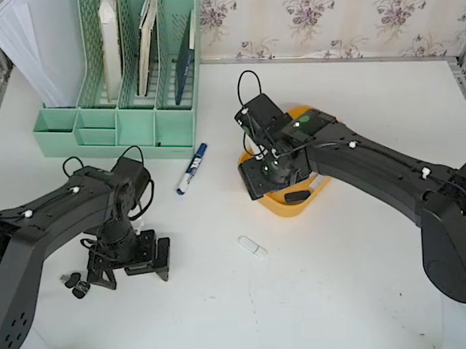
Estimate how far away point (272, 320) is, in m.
0.838
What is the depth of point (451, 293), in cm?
52.9
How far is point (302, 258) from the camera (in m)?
0.915
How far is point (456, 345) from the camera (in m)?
0.612
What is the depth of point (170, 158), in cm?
104.0
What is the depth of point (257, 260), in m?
0.908
